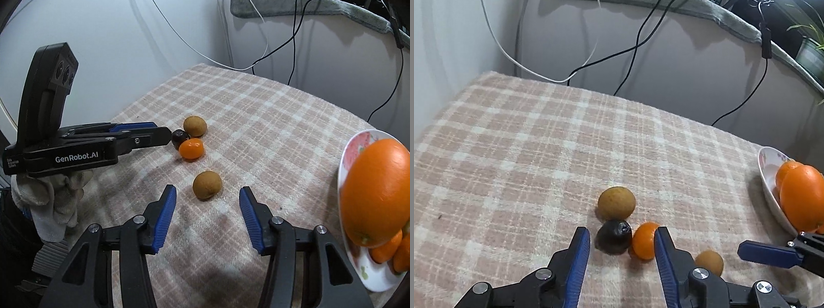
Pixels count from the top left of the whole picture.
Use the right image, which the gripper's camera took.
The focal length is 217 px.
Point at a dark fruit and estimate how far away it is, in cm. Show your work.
Pixel: (614, 237)
Endpoints: (595, 235), (631, 239)
Span in the image = √((631 − 595)² + (239 − 235)²) = 36 px
Actual span ≈ 2.5 cm
Depth = focal length × actual span / span in the image = 217 × 2.5 / 36 = 15.1 cm
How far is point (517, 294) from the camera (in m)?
0.06
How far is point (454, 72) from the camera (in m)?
0.19
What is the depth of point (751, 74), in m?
0.39
